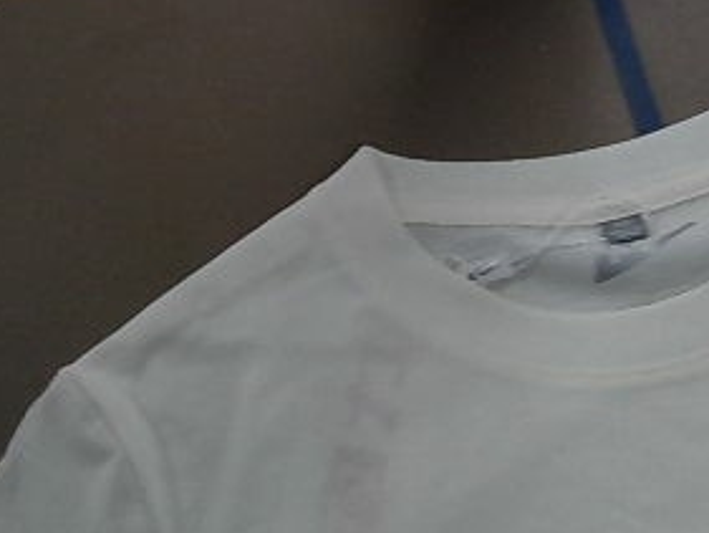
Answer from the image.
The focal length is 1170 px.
**Question:** How far off is the spot at pixel [230, 155] from whoever took this picture? (in millimeters)
**Answer:** roughly 438 millimeters

**Question:** Camera-to-spot at pixel [99, 18] range? (in millimeters)
**Answer:** roughly 464 millimeters

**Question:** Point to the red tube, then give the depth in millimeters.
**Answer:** There isn't a red tube in this view.

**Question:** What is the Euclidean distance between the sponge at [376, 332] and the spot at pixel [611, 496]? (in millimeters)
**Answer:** This photo doesn't show any sponge.

